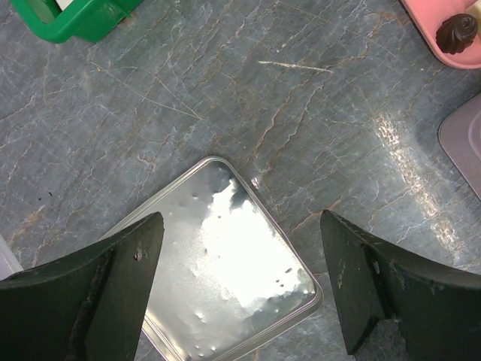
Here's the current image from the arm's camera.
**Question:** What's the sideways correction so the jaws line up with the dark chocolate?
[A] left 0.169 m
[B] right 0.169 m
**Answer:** B

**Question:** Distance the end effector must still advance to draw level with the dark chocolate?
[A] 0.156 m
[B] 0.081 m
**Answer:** A

